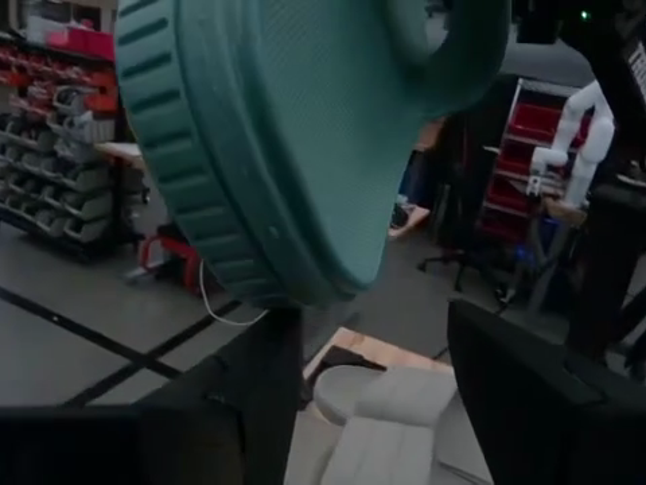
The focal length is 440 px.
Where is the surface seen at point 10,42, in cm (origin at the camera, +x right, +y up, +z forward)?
(-184.6, 118.1, 261.9)

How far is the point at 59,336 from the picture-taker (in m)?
2.050

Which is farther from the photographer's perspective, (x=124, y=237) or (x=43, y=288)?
(x=124, y=237)

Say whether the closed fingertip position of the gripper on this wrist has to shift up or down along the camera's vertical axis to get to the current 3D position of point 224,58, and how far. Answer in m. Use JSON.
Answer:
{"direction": "up", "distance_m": 0.052}

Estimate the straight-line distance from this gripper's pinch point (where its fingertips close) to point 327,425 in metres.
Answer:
0.299

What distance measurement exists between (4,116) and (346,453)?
3.311 metres

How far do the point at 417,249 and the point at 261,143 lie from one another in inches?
172.22

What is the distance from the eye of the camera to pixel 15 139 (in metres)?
2.708

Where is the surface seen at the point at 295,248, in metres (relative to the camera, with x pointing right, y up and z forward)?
(-0.006, -0.001, 0.090)

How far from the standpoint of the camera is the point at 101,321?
2.216 metres

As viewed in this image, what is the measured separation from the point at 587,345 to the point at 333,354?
403 mm

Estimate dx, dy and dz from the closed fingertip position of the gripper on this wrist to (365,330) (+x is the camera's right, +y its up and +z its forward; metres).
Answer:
(0.248, -0.518, 2.543)

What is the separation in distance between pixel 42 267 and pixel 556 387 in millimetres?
3055

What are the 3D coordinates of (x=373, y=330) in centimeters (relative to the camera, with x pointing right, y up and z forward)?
(31.3, -54.2, 267.0)

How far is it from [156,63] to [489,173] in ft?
14.644

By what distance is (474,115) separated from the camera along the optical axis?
4299 millimetres

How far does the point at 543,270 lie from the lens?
7.618ft

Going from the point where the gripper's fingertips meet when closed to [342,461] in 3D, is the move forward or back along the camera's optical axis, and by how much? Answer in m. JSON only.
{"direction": "forward", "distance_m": 0.209}

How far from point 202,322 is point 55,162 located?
1.330 metres

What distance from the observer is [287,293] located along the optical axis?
0.312 feet

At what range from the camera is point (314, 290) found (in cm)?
9.6

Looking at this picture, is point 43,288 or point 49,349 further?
point 43,288

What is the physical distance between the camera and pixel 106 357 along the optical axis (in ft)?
6.465

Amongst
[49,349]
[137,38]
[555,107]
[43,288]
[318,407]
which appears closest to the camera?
[137,38]

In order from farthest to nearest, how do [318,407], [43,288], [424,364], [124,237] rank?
1. [124,237]
2. [43,288]
3. [424,364]
4. [318,407]

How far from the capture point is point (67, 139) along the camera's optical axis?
254.0 cm
